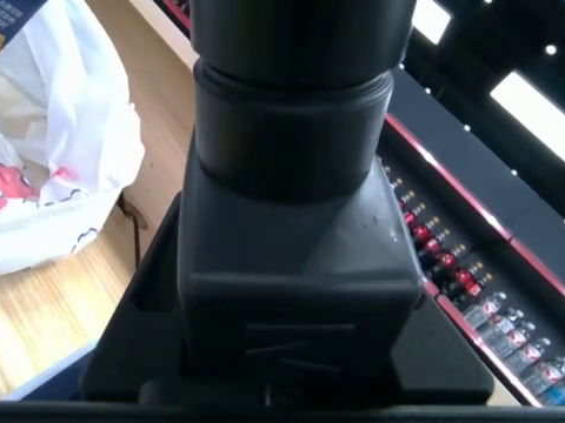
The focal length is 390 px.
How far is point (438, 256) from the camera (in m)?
1.821
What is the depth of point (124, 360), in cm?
7.1
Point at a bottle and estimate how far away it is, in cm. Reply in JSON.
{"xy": [526, 356], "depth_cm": 167.3}
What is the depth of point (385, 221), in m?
0.064
